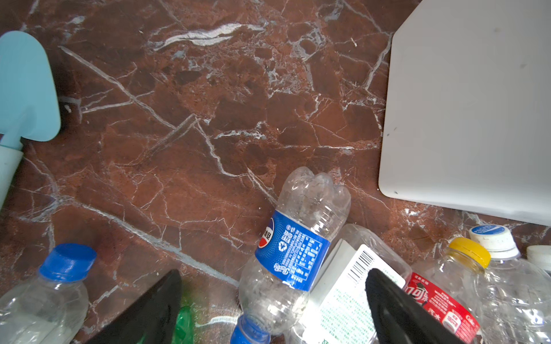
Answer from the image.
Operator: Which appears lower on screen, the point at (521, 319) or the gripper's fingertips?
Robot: The point at (521, 319).
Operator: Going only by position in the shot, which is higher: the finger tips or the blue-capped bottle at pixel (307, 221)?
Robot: The blue-capped bottle at pixel (307, 221).
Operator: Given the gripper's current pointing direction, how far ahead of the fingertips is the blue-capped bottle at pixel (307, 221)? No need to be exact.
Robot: Approx. 0.06 meters.
